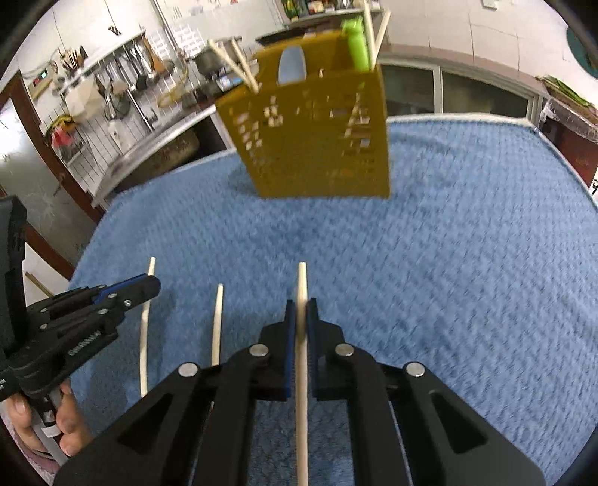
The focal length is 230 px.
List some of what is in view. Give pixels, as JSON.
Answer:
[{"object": "green utensil", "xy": [356, 45]}]

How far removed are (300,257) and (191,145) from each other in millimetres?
964

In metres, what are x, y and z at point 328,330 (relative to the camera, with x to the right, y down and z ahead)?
(0.013, 0.037, 0.095)

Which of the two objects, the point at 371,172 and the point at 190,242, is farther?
the point at 190,242

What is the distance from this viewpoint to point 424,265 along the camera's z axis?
166mm

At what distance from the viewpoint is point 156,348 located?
0.614 ft

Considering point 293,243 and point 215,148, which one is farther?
point 215,148

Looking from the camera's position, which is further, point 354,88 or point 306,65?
point 306,65

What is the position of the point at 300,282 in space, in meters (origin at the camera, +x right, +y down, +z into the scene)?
(0.001, 0.022, 0.135)

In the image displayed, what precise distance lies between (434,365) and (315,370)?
103mm

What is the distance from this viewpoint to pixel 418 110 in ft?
3.295

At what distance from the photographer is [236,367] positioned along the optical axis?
70 millimetres

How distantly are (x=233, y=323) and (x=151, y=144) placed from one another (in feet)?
2.933

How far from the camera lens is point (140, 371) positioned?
0.162 meters

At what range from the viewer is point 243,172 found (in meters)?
0.332

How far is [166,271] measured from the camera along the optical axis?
251mm

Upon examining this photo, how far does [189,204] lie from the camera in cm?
32.8

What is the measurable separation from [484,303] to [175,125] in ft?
3.452
